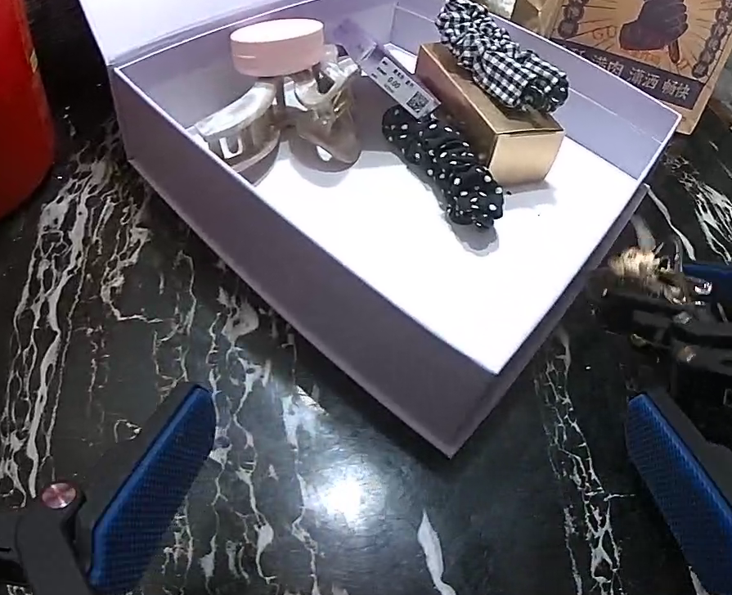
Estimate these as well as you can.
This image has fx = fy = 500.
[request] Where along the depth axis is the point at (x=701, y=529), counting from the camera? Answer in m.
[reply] about 0.068 m
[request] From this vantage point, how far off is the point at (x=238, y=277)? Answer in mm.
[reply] about 214 mm
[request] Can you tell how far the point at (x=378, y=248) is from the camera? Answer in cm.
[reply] about 22.6 cm
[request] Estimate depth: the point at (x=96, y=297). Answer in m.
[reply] about 0.199 m
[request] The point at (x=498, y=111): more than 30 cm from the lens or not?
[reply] no
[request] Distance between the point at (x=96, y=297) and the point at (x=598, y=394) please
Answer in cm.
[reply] about 21.9 cm
